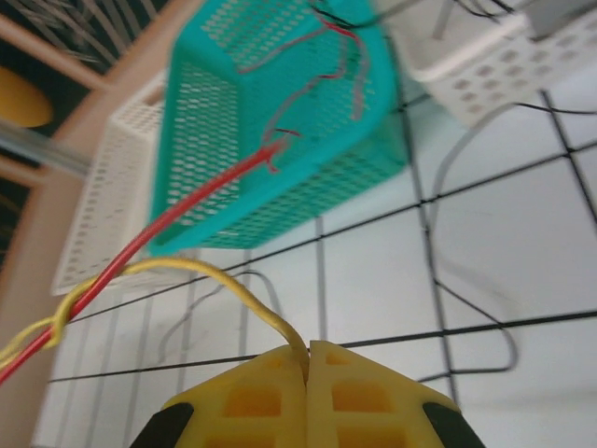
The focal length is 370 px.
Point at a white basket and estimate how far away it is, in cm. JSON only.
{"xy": [486, 65], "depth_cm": 22.3}
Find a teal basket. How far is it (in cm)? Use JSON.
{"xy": [218, 111], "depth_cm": 47.9}
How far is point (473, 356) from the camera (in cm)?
23.0
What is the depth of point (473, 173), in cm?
27.0
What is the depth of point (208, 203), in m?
0.401
